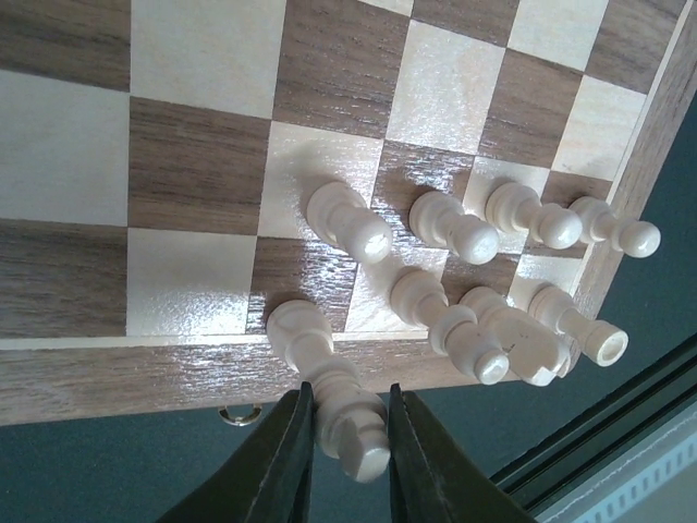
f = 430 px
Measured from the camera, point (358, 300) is 13.2 centimetres away.
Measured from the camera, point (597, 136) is 14.0 centimetres away.
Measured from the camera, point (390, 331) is 14.1 centimetres away.
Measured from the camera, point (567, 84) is 12.8 centimetres away.
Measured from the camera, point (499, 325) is 13.2 centimetres away.
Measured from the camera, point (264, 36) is 9.4 centimetres away.
